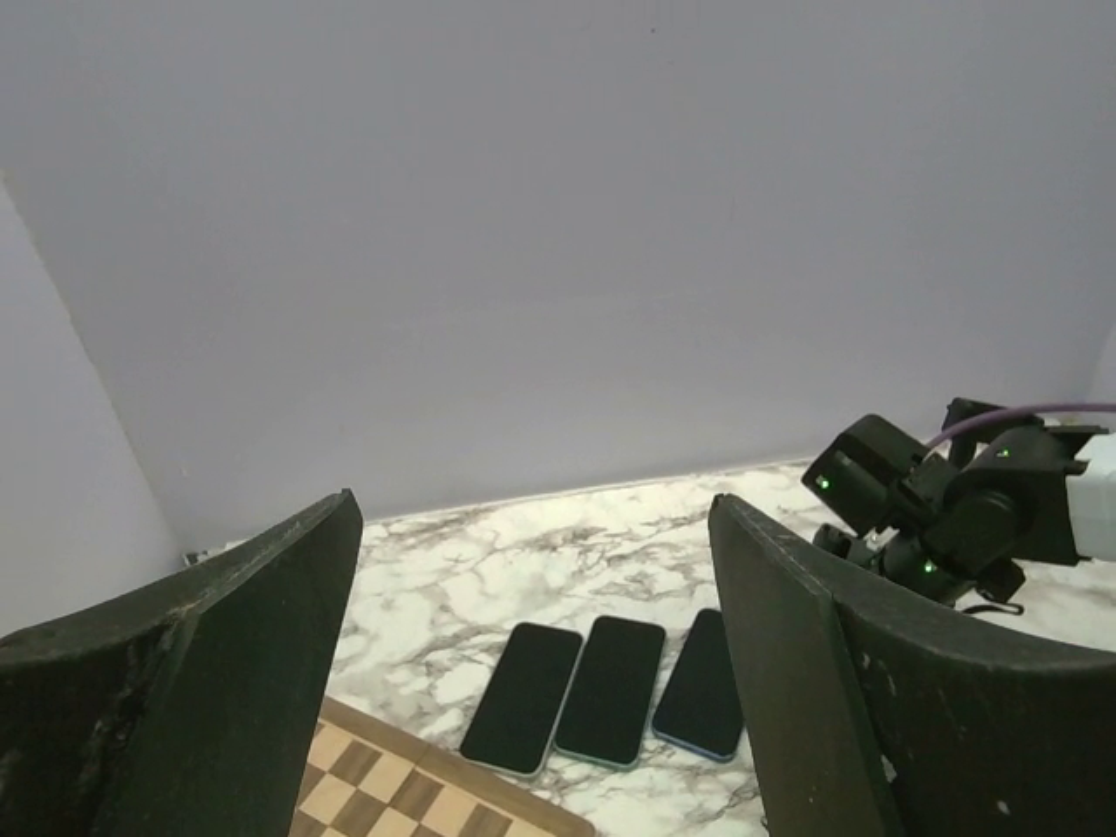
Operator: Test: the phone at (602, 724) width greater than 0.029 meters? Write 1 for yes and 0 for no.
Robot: 1
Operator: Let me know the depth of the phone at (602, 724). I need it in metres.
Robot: In camera coordinates, the phone at (602, 724) has a depth of 0.562 meters.
